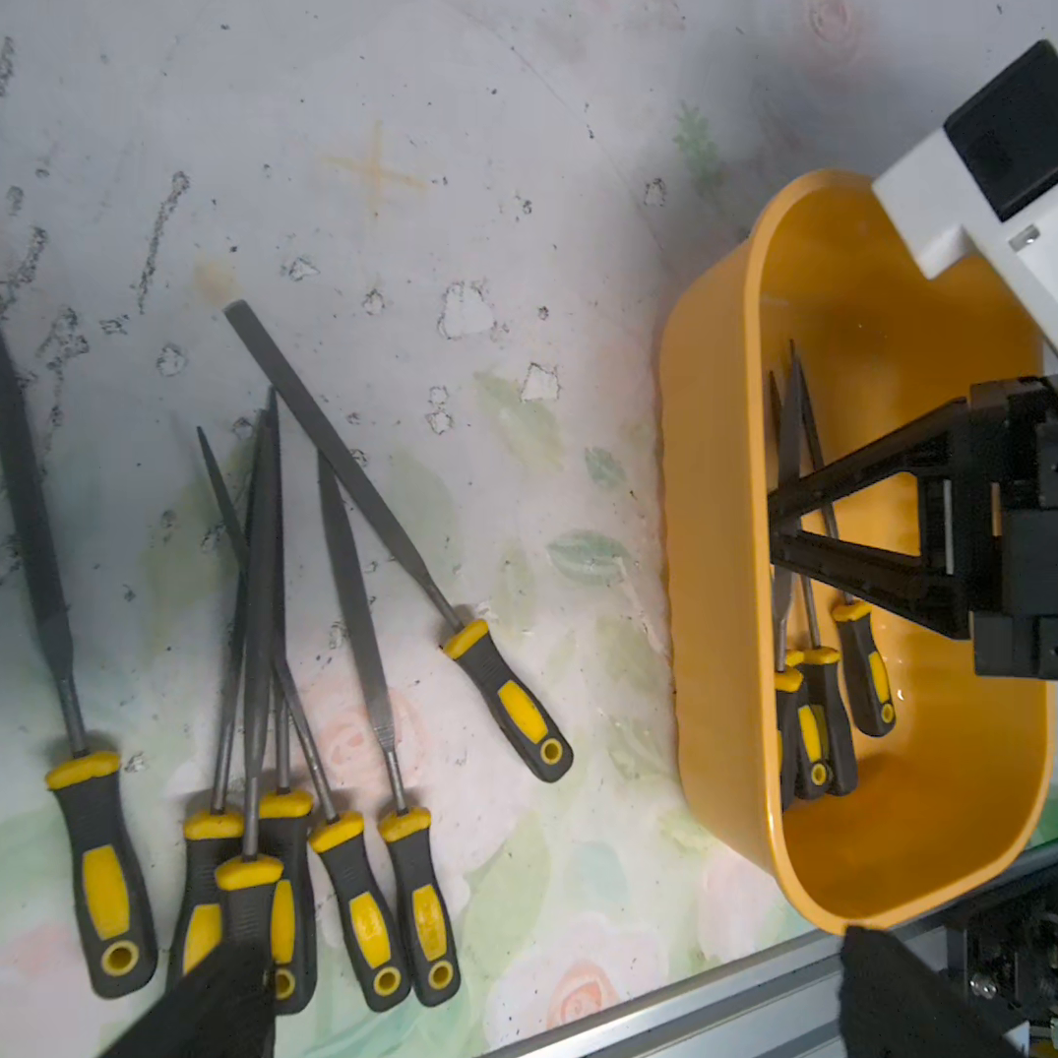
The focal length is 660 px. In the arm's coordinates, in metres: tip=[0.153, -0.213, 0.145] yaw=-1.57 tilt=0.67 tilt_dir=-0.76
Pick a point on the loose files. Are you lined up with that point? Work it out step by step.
Loose files: pixel (283, 754)
Spot straight below the gripper: (355, 722)
Offset right in the image ≈ -0.022 m
Offset up in the image ≈ -0.007 m
Image right, in the arm's axes = (cos(yaw), sin(yaw)) = (cos(-1.57), sin(-1.57)) = (0.001, -1.000)
Image up, in the arm's axes = (-sin(yaw), cos(yaw)) = (1.000, 0.001)
Move = offset right · image right + offset up · image up = -0.022 · (0.001, -1.000) + (-0.007) · (1.000, 0.001) = (-0.007, 0.022) m
Target = tip + move = (0.153, -0.213) + (-0.007, 0.022) = (0.146, -0.191) m
Length of the move = √((-0.007)² + 0.022²) = 0.023 m
Lined up (within 0.02 m)? 0.023 ≥ 0.02, so no
